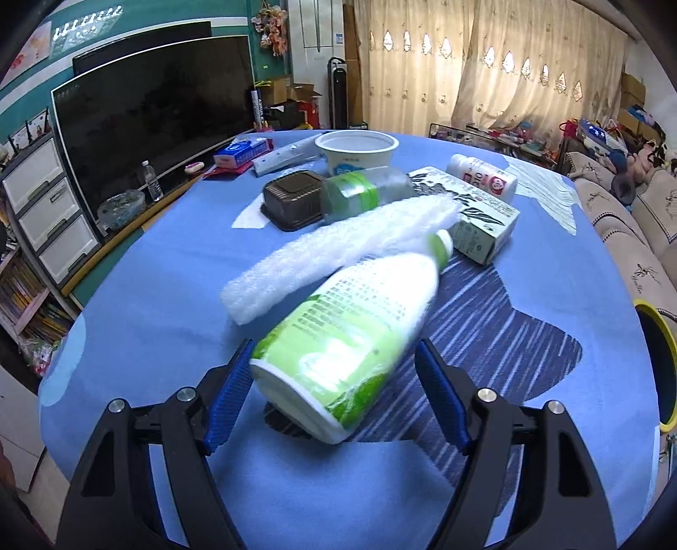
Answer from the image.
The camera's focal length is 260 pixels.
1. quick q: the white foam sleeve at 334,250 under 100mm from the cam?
no
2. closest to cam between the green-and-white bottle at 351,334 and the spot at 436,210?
green-and-white bottle at 351,334
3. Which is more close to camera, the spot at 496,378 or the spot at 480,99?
spot at 496,378
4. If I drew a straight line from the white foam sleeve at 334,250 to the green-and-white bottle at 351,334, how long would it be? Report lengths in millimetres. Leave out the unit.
49
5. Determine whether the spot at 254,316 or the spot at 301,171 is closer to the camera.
spot at 254,316
